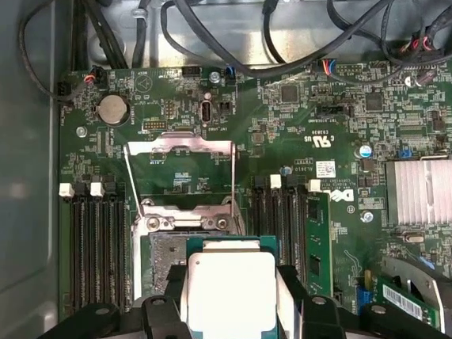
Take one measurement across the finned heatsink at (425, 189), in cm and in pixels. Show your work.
Actual size ≈ 4.3 cm
Opposite edges: (424, 158), (427, 223)
Size in pixels = √((427 - 424)² + (223 - 158)²) = 65 px
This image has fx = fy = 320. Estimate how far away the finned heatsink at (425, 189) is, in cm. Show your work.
Distance from the camera = focal length · actual size / size in pixels = 320 · 4.3 / 65 = 21.2 cm
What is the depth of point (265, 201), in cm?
21.0
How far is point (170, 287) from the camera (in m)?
0.127
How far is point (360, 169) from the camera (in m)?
0.213
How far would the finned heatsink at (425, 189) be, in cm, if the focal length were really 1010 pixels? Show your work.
Distance from the camera = focal length · actual size / size in pixels = 1010 · 4.3 / 65 = 66.8 cm
